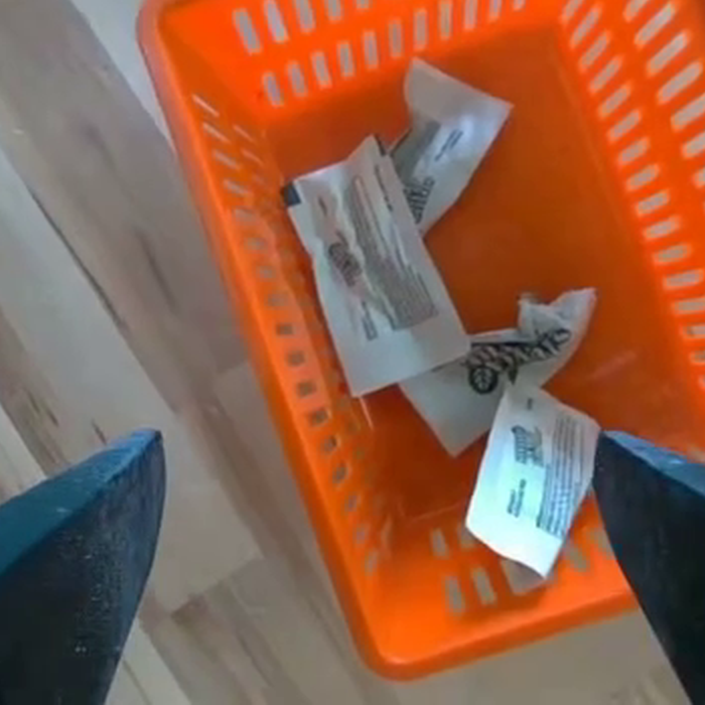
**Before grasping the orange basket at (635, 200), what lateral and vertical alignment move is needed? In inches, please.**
right: 2.9 in, up: 1.2 in

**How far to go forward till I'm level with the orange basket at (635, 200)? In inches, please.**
about 3.2 in

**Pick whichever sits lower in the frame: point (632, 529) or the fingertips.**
point (632, 529)

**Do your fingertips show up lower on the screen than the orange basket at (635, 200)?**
yes

